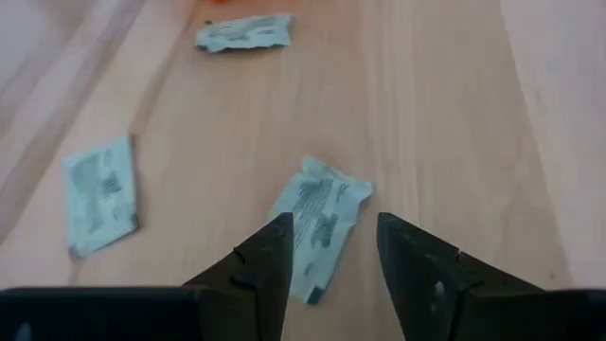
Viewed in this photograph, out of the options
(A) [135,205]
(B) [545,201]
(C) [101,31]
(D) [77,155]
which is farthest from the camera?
(C) [101,31]

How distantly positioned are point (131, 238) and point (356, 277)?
98 millimetres

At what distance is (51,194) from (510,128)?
0.218m

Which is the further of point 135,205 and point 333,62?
point 333,62

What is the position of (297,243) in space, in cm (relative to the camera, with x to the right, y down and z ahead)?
(-0.3, 2.8, 11.9)

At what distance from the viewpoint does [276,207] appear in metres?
0.129

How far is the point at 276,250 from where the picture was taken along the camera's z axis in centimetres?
7.6

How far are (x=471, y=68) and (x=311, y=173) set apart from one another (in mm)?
94

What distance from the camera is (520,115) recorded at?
0.431 feet

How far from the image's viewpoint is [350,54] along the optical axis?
16.6 centimetres

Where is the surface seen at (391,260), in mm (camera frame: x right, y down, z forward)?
(26, 26, 92)

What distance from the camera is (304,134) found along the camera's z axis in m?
0.145

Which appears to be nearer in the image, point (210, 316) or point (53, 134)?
point (210, 316)

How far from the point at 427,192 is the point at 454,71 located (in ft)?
0.221

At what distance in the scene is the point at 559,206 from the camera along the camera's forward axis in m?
0.111

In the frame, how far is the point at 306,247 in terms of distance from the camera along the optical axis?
0.118 metres

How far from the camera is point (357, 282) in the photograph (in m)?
0.110

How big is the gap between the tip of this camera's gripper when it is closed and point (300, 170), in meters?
0.036

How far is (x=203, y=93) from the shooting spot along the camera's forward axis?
17.0cm

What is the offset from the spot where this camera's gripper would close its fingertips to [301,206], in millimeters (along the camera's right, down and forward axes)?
(-12, -4, 17)

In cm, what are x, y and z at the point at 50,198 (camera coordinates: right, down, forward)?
(-12.7, 1.3, 15.1)

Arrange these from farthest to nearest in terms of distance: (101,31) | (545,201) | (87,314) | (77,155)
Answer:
(101,31) → (77,155) → (545,201) → (87,314)

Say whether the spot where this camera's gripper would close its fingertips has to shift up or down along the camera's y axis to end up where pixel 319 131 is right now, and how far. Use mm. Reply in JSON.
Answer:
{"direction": "up", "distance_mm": 38}

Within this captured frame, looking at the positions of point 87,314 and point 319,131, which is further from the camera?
point 319,131

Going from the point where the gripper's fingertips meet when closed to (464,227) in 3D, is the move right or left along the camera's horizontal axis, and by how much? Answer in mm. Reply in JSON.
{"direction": "right", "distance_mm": 49}

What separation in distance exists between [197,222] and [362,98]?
9.5cm
